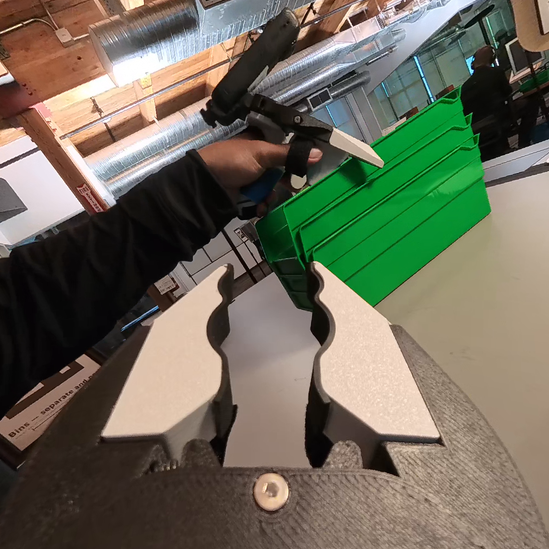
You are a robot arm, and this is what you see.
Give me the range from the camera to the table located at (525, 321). 20.1 centimeters
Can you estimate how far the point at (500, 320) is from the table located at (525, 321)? 1.5 centimeters
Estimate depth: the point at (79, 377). 62.2 centimeters
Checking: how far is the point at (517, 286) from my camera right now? 23.9 centimeters
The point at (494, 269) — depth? 27.8 centimeters
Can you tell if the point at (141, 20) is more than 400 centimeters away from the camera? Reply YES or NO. NO
